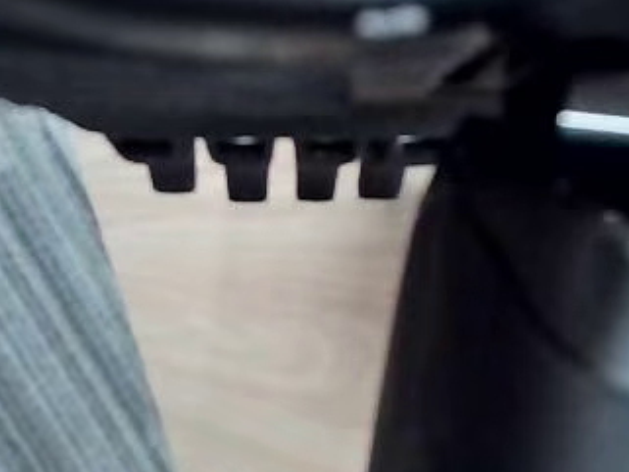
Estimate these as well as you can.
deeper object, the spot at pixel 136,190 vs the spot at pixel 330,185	The spot at pixel 136,190
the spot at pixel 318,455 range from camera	11.5 inches
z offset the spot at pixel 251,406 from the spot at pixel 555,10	11.3 inches
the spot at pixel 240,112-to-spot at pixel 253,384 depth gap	10.2 inches
